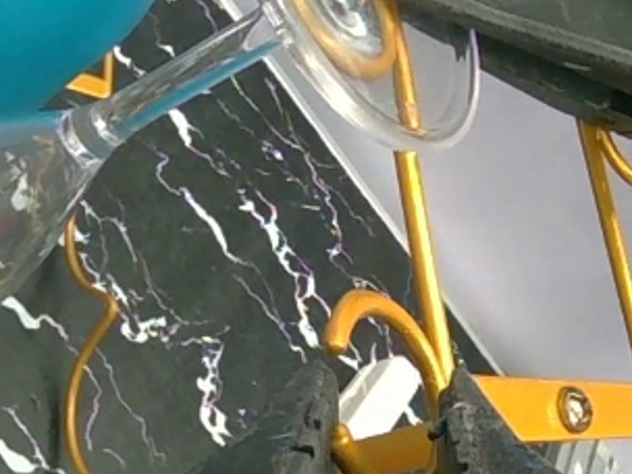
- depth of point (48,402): 468 millimeters
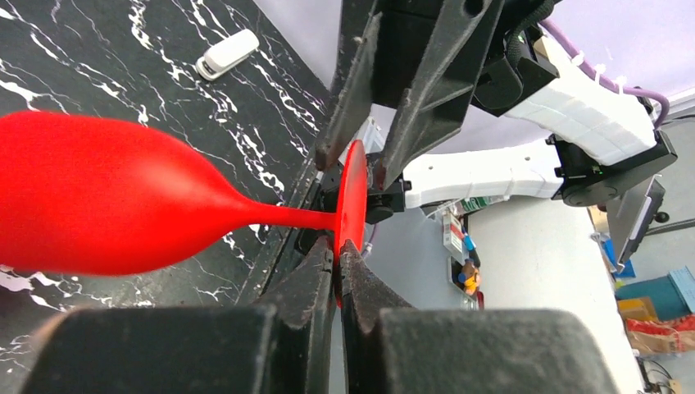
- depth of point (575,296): 2192 millimeters
